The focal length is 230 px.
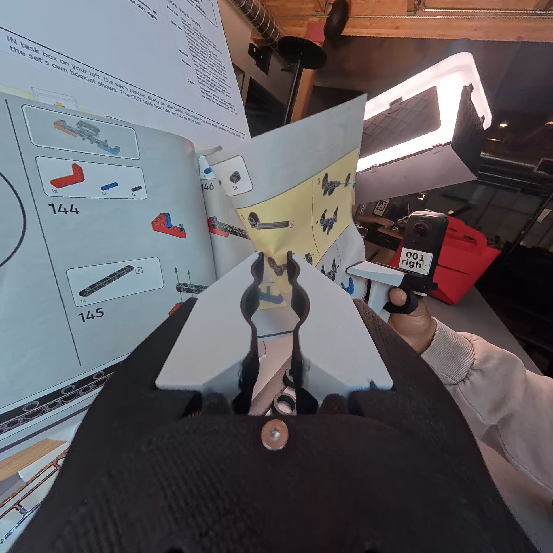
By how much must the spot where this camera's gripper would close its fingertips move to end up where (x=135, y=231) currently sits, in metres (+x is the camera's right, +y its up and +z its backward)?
(-0.104, 0.019, -0.018)

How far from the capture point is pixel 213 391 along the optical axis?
0.210 ft

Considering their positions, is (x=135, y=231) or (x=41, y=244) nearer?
(x=41, y=244)

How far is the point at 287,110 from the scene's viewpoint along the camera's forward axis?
2.018 m

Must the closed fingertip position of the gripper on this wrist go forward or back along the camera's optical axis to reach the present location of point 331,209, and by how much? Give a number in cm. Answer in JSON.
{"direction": "forward", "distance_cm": 2.3}

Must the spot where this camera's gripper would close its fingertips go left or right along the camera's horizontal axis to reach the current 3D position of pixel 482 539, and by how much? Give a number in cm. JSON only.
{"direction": "right", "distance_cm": 3.4}

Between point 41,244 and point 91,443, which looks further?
point 41,244

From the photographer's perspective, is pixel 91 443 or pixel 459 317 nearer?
pixel 91 443

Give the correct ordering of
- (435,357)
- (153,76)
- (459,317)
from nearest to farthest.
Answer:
(153,76) < (435,357) < (459,317)

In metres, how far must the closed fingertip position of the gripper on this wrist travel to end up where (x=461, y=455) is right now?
0.122

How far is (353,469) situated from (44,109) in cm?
21.7

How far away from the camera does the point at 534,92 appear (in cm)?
262.3

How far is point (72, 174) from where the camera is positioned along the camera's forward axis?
14.3cm

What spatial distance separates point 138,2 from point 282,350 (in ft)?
1.713

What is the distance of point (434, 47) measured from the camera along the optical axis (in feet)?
9.638

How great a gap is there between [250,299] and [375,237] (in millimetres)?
3078

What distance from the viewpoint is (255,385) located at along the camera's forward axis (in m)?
0.411

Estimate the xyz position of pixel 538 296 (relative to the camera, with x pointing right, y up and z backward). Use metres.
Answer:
(3.538, -0.271, -3.137)

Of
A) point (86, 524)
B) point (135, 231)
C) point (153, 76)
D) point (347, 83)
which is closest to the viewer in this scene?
point (86, 524)

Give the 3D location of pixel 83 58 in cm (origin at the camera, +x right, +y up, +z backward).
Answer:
(-13.5, 15.3, -16.3)

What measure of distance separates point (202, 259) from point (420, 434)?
0.648 ft

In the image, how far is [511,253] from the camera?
136.96 inches

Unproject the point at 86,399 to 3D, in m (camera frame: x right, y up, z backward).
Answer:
(-0.126, -0.082, -0.154)

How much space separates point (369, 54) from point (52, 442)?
4.741 meters

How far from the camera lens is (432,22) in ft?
9.279

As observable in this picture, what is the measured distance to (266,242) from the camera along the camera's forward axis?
0.458 feet

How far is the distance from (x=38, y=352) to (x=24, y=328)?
0.016 meters
